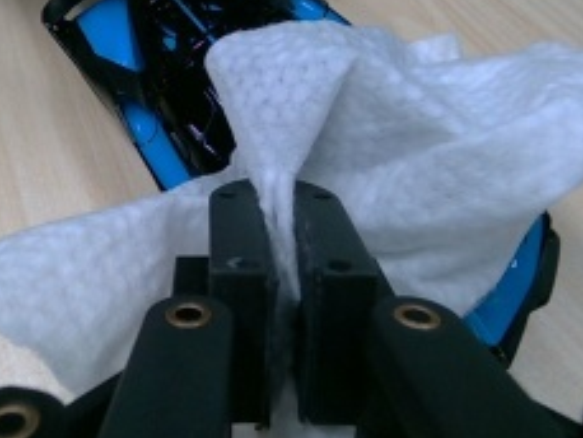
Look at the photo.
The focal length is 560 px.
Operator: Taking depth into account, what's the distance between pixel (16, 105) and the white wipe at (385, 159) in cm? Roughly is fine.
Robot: They're about 13 centimeters apart.
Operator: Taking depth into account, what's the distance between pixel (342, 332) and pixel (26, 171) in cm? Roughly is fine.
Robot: They're about 12 centimeters apart.
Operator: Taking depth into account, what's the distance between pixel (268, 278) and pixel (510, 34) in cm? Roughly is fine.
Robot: They're about 17 centimeters apart.
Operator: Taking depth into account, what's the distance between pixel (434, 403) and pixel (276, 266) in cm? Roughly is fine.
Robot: They're about 4 centimeters apart.
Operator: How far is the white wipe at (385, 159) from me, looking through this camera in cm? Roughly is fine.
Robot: It's about 10 centimeters away.
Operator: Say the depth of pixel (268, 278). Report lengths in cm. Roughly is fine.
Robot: About 7 centimeters.
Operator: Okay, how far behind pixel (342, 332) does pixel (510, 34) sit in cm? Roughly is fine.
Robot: 12 centimeters behind.
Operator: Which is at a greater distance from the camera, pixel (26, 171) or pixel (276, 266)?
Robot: That's pixel (26, 171).
